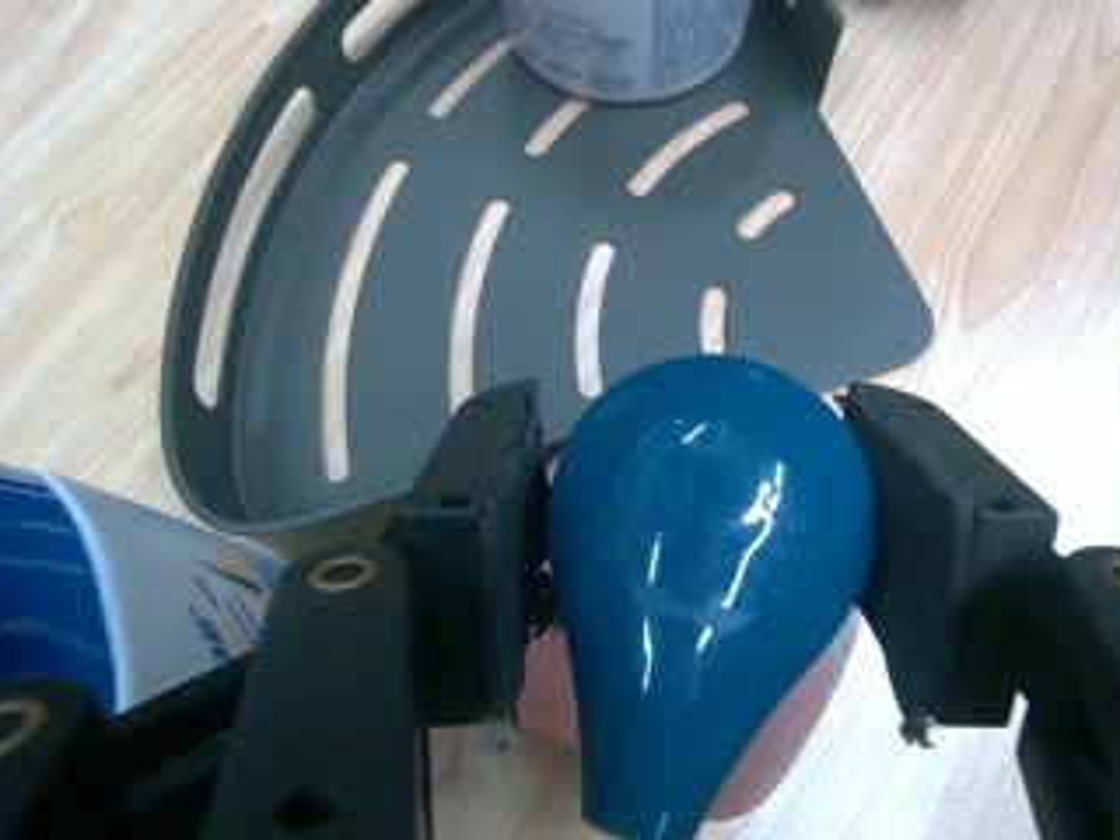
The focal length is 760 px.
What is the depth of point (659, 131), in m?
0.272
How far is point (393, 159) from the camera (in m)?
0.268
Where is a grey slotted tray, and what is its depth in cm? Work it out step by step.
Pixel: (827, 309)
Endpoints: (172, 320), (822, 123)
Apparent size = √((822 − 172)² + (320 − 123)²) = 679 px
Real size ≈ 21.9 cm
Distance = focal length × real size / apparent size = 760 × 21.9 / 679 = 24.5 cm
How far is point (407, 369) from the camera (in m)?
0.242
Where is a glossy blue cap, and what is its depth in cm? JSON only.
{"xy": [712, 505], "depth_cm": 7.7}
